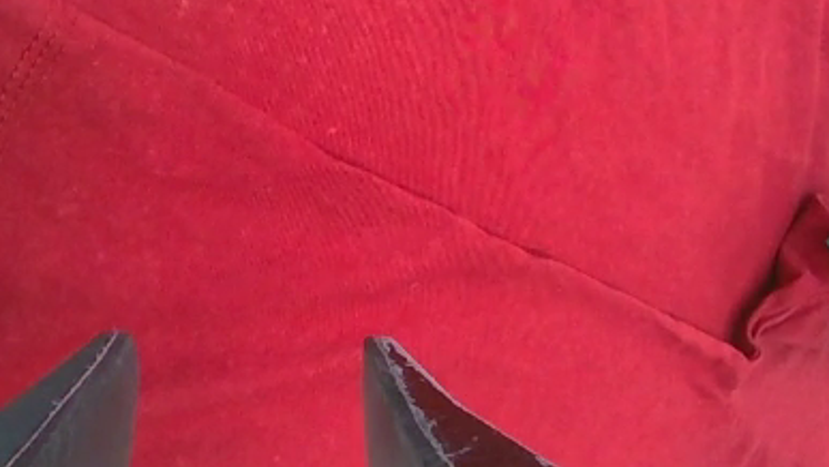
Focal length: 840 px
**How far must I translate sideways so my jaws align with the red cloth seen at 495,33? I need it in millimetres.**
right by 79 mm

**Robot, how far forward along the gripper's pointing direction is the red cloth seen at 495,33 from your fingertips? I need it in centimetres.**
15.6 cm

